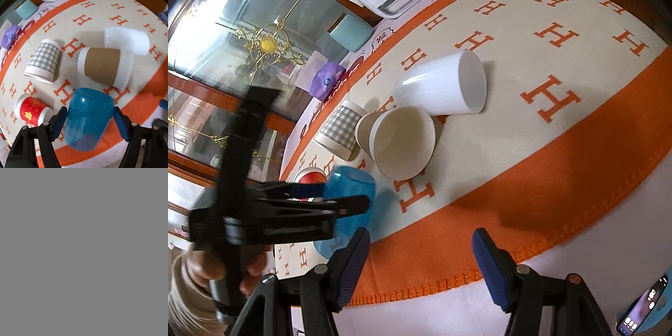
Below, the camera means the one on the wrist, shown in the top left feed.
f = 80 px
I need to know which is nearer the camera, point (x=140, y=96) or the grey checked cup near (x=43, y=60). grey checked cup near (x=43, y=60)
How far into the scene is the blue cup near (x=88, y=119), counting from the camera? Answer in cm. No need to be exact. 9
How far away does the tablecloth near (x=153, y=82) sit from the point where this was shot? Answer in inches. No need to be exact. 5
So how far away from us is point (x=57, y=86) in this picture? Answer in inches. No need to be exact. 6
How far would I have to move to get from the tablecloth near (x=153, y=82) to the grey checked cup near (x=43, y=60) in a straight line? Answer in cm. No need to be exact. 23
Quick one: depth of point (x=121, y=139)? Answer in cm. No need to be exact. 14
